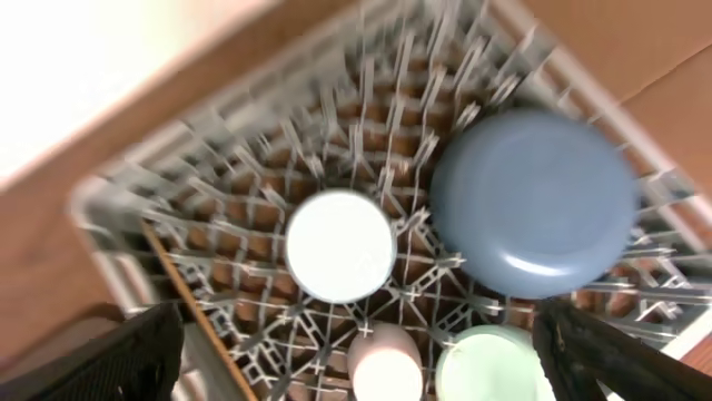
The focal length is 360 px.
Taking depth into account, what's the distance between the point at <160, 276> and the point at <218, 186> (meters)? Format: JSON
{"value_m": 0.119}
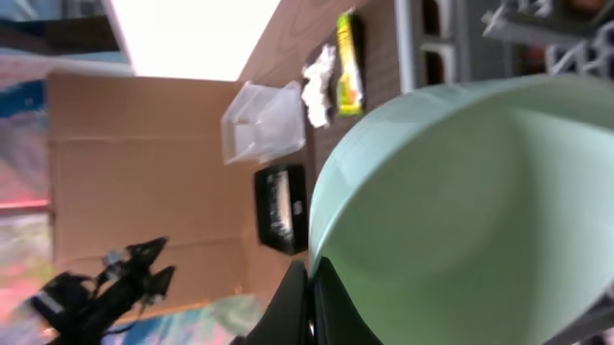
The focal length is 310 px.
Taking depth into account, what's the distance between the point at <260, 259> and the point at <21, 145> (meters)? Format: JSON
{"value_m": 0.821}
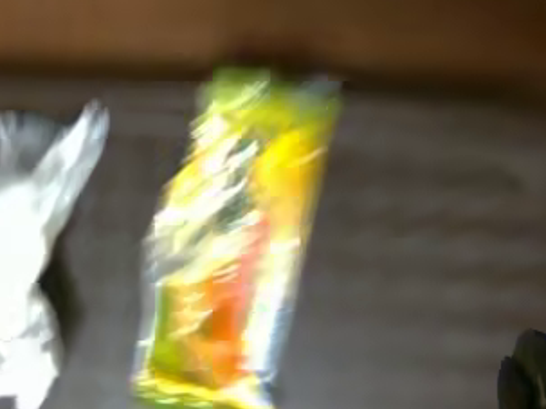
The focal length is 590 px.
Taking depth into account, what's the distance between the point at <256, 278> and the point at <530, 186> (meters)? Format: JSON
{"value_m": 0.109}
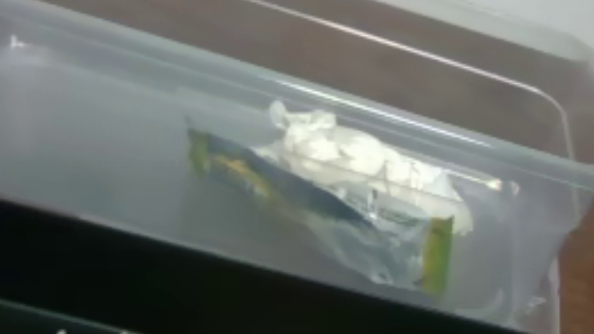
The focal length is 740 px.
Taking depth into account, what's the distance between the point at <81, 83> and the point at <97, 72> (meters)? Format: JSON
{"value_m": 0.009}
